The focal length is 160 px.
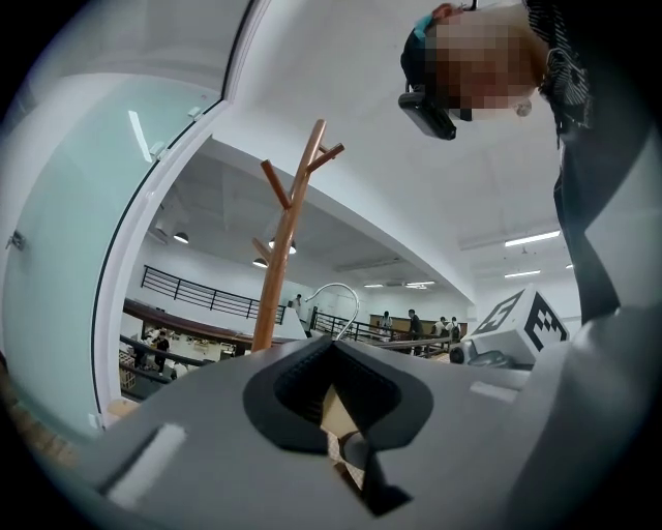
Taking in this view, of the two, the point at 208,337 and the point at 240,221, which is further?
the point at 240,221

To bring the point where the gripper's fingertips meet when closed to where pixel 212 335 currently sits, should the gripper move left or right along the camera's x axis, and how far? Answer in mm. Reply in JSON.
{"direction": "left", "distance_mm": 709}

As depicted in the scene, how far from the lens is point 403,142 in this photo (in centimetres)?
183.7

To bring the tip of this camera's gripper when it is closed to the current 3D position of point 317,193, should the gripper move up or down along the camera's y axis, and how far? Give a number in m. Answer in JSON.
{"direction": "up", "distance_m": 0.678}

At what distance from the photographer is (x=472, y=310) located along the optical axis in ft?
16.69

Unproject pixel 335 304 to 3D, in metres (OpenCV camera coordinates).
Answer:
(0.253, 2.113, 7.878)

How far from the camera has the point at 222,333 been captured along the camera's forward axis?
31.26 inches

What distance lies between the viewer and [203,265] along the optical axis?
5.23 m

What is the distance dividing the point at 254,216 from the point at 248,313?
13.202 ft

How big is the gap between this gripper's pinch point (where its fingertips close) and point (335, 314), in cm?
809.3

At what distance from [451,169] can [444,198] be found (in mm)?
736

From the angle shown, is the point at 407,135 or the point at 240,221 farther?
the point at 240,221

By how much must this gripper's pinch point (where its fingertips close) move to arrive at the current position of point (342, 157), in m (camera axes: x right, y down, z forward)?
(0.128, -1.238, 1.442)

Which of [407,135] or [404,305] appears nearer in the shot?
[407,135]

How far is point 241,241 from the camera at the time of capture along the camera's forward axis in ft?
19.35

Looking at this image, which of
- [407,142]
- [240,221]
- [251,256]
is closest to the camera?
[407,142]

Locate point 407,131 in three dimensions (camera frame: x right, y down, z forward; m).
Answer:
(1.080, -1.870, 1.699)

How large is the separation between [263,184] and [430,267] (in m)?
3.91

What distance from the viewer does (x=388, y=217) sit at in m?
1.82

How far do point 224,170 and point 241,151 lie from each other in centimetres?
286.7

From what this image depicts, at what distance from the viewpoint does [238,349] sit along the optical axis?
32.53 inches

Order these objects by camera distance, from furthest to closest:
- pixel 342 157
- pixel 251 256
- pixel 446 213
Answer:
pixel 251 256 > pixel 446 213 > pixel 342 157

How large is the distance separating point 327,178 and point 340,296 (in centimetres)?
717.6

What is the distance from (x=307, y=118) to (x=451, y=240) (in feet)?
13.76

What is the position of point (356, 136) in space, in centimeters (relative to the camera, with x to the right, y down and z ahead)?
(32.0, -160.0, 162.9)

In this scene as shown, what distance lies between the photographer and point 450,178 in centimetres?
223.2

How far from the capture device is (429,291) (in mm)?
6450
